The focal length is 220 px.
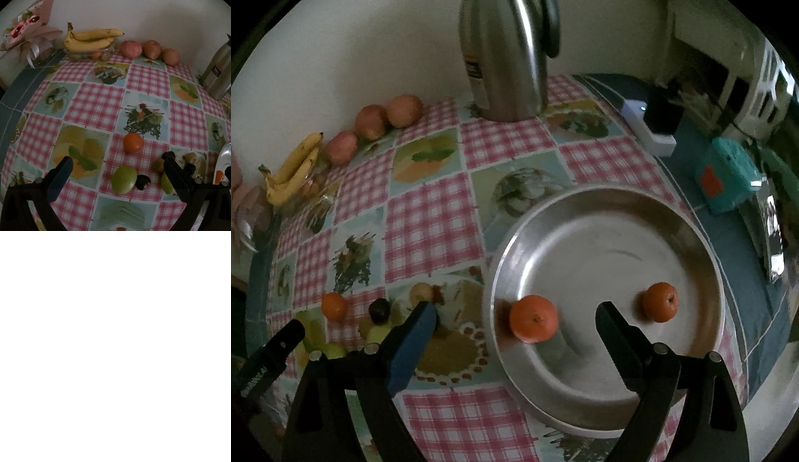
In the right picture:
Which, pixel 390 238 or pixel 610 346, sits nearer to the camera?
pixel 610 346

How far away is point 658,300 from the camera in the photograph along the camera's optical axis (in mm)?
156

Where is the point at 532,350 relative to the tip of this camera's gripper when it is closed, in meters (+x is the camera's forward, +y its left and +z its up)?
(0.047, -0.015, -0.058)

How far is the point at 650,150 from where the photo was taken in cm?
25.5

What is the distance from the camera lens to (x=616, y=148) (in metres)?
0.27

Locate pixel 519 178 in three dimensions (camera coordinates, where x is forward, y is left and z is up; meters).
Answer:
(0.259, -0.007, 0.081)

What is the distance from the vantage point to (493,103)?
28.7 cm

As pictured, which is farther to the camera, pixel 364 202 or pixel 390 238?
pixel 364 202

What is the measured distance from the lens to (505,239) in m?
0.19

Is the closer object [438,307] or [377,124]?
[438,307]

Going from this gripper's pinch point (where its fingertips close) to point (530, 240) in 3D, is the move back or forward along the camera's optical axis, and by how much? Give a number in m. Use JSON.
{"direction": "forward", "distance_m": 0.076}

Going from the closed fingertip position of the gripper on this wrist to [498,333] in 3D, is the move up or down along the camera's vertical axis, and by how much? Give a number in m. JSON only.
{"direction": "down", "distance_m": 0.035}

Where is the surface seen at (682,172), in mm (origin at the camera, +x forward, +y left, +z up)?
(242, -253, 108)

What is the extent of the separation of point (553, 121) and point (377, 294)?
348 mm

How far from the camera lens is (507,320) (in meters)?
0.18

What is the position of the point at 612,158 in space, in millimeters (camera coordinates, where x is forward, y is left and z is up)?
(259, -134, 117)

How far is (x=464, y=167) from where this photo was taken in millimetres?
277

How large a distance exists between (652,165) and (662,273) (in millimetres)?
158

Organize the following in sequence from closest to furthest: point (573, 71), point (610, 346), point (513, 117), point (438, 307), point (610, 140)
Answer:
point (610, 346) → point (438, 307) → point (610, 140) → point (513, 117) → point (573, 71)

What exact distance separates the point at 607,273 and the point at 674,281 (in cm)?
8.1

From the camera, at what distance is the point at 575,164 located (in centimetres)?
26.0

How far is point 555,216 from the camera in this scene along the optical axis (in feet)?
0.68

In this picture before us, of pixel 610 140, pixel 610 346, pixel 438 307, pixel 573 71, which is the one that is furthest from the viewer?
pixel 573 71

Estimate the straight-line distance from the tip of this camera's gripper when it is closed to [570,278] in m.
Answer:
0.09

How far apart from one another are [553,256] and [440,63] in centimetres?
42.9

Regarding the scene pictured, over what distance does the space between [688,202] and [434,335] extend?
35.0 centimetres

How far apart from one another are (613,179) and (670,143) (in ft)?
0.42
